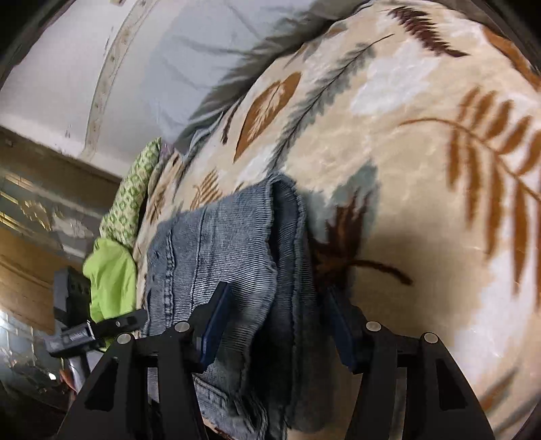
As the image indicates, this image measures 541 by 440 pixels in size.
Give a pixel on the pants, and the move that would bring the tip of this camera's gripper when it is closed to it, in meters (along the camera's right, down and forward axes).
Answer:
[230, 244], offset (-0.031, -0.028, 0.007)

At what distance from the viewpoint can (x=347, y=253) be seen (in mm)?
121

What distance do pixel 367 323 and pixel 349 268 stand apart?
4.5 centimetres

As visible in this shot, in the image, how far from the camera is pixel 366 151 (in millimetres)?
133

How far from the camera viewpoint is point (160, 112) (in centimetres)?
42.8

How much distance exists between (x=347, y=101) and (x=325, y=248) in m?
0.143

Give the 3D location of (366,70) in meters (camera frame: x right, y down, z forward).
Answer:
(0.096, -0.169, 0.154)

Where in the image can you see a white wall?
(50,84)

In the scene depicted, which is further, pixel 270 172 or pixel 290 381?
pixel 270 172

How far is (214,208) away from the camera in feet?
0.524

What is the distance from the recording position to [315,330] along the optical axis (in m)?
0.107

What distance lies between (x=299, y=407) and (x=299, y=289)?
72mm

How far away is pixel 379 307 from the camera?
9.5 cm

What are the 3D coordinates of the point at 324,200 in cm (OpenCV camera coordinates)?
(3.7, -2.2, 14.9)

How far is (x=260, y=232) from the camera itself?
0.126 m

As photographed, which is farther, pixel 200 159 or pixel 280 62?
pixel 200 159

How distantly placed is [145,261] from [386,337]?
1.969 ft

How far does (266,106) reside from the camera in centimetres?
28.2
